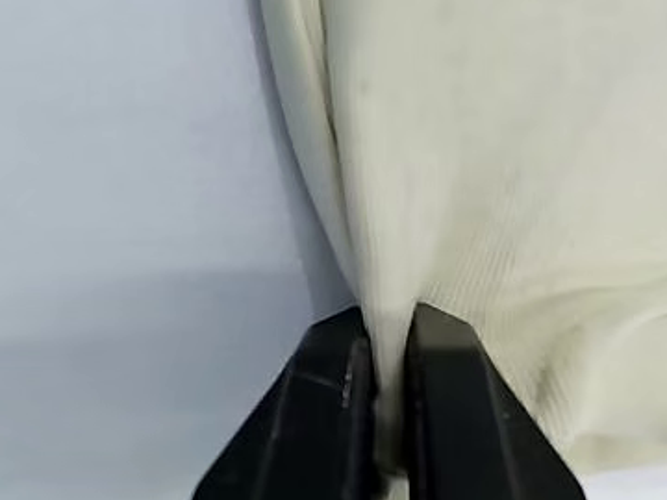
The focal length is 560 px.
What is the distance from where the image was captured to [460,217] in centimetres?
9.2

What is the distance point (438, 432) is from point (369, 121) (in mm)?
48

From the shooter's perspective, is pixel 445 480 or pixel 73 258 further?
pixel 73 258

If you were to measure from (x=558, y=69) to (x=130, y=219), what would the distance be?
0.075 meters

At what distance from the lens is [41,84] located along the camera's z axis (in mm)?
91

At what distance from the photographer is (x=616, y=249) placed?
0.098 m

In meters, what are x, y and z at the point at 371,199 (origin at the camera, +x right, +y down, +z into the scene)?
(0.006, -0.008, 0.087)

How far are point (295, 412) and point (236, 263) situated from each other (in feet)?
0.112

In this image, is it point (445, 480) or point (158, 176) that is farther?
point (158, 176)

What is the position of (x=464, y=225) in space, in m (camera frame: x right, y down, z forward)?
(0.022, -0.004, 0.092)

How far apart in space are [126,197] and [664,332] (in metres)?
0.097

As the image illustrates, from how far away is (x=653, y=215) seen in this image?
0.324 feet

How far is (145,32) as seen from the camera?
9.3 centimetres

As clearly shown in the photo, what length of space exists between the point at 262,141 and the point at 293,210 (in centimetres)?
1.2

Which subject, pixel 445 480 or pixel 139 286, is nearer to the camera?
pixel 445 480

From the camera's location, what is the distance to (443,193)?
0.298 feet

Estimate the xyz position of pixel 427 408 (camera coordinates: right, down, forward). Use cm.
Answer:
(1.1, 1.9, 6.6)

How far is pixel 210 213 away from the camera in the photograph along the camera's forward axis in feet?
0.307

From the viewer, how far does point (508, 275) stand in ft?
0.308

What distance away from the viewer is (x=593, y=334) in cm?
9.5
